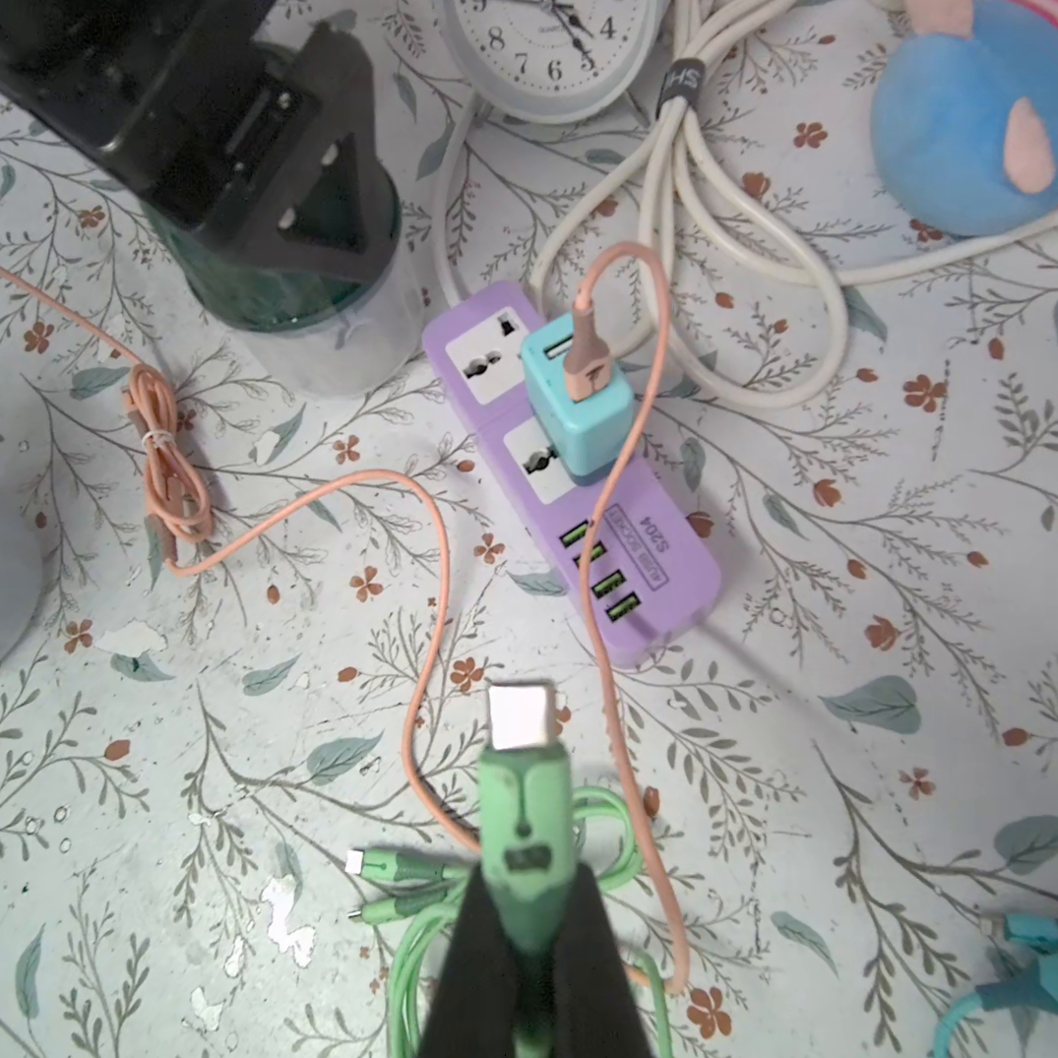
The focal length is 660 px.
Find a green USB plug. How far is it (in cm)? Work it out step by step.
Position in the image: (521, 800)
Opposite edges: (479, 833), (575, 827)
Apparent size = √((575 − 479)² + (833 − 827)²) = 96 px
True size ≈ 1.1 cm
Depth = focal length × true size / apparent size = 660 × 1.1 / 96 = 7.6 cm
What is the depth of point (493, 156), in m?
0.35
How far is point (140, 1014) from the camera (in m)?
0.24
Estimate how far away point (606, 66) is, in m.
0.32
